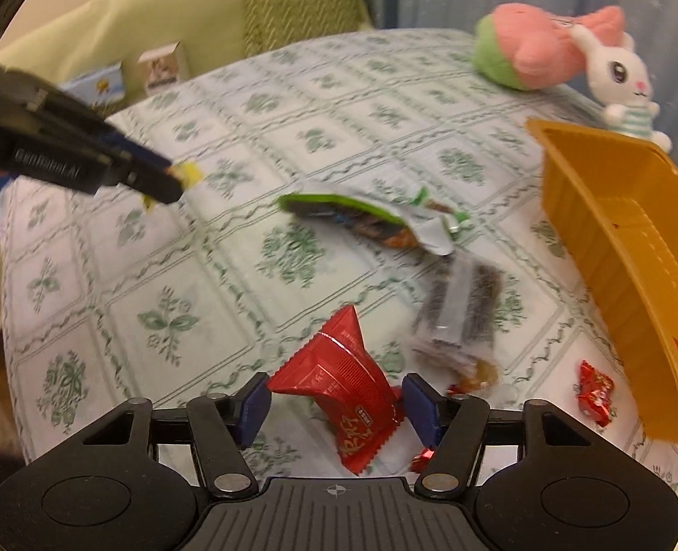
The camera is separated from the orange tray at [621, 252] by 6.2 in.
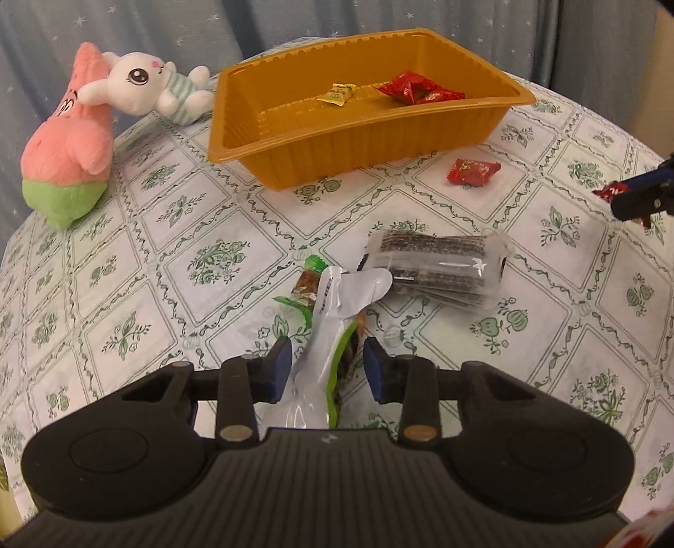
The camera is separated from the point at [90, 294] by 9.4 in.
